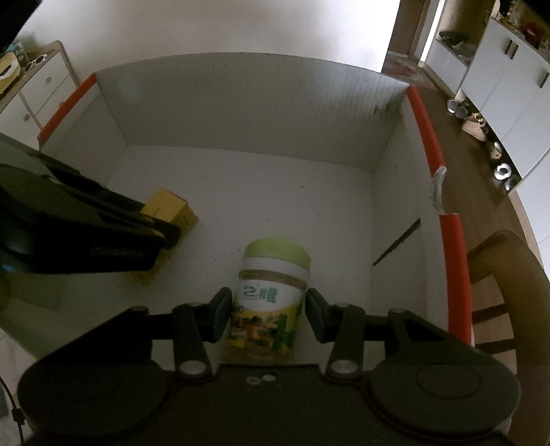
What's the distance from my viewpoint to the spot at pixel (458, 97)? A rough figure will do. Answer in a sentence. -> I'd say 151 cm.
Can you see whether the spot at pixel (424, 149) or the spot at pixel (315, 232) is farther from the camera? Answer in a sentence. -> That's the spot at pixel (315, 232).
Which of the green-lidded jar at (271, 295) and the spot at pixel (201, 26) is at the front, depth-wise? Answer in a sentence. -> The green-lidded jar at (271, 295) is nearer the lens.
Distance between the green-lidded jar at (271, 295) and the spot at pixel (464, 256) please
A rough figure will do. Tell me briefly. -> approx 10 cm
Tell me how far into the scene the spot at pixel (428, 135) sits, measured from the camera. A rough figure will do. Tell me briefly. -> Roughly 12 cm from the viewpoint.
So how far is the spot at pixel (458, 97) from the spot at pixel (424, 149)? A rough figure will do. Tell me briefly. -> Looks like 235 cm.
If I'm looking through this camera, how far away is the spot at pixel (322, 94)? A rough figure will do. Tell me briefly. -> Looks like 17 cm.
